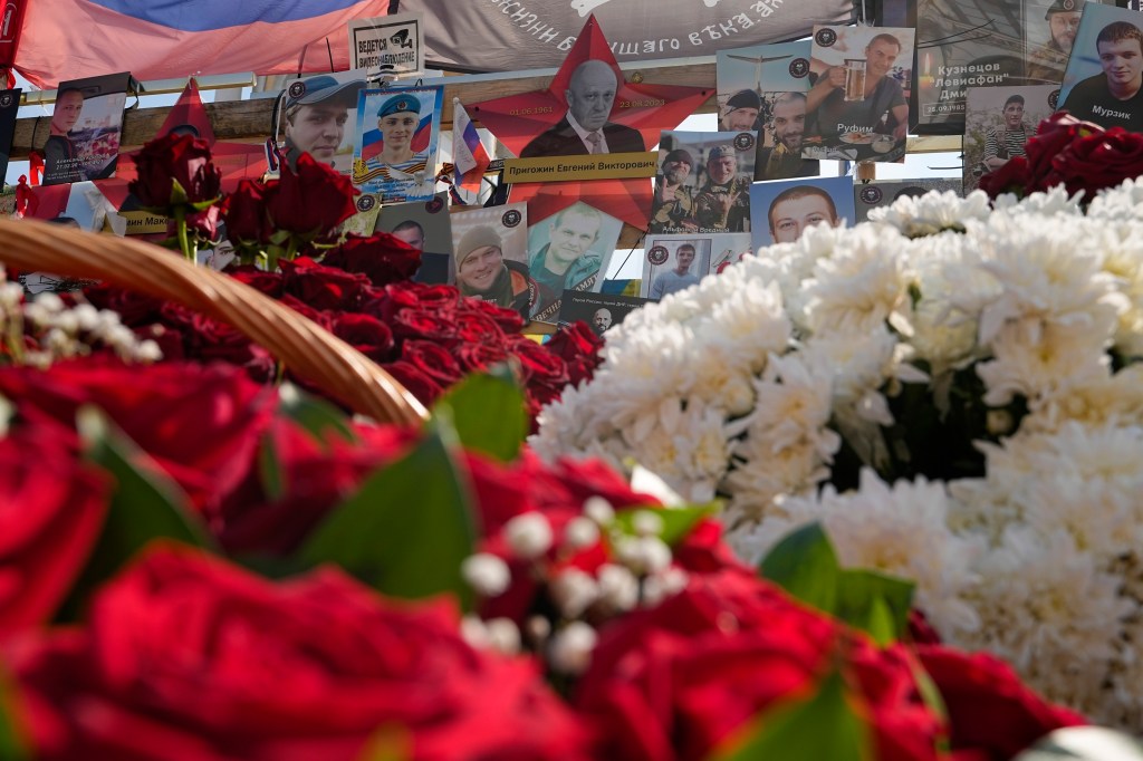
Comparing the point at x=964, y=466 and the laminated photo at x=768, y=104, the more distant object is the laminated photo at x=768, y=104.
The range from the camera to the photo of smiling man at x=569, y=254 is 1.8 meters.
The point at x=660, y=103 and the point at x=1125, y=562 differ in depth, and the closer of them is the point at x=1125, y=562.
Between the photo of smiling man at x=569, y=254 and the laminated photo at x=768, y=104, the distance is 0.3 meters.
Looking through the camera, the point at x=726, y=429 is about 0.9 meters away.
